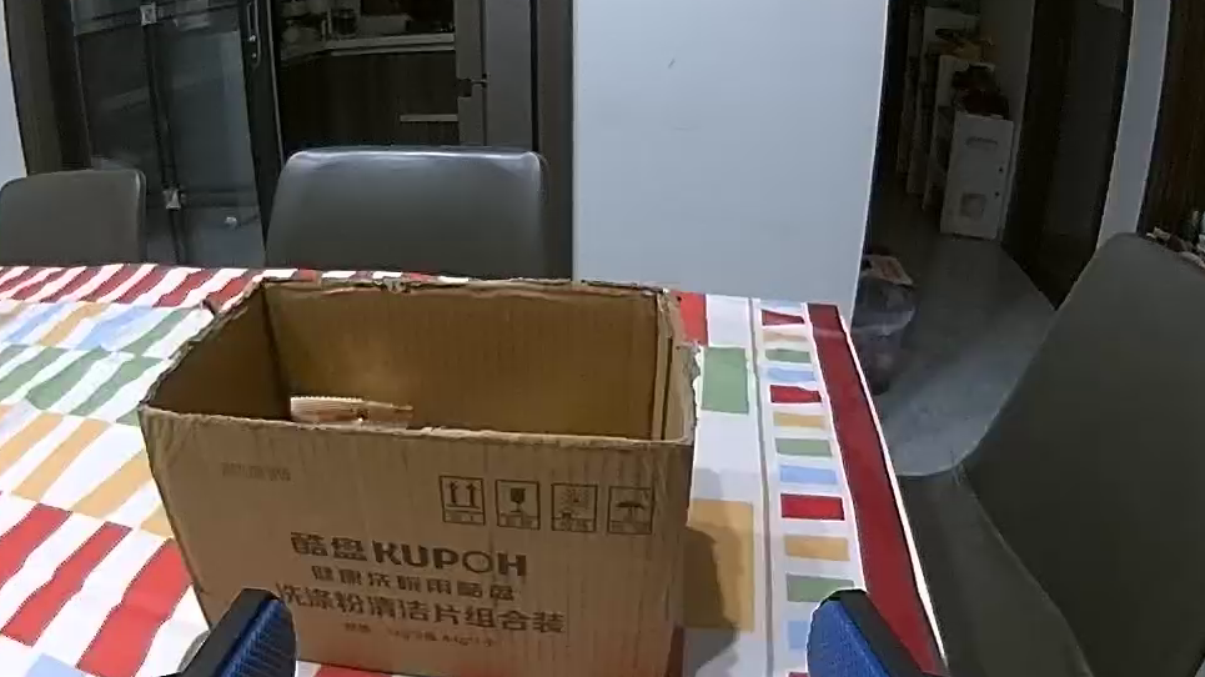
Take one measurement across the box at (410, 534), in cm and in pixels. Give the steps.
Physical size ≈ 20.2 cm
Opposite edges: (402, 672), (425, 283)
Size in the image = √((425 − 402)² + (672 − 283)²) = 390 px
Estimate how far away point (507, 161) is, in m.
0.890
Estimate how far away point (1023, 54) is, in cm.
275.8
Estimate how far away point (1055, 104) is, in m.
2.694
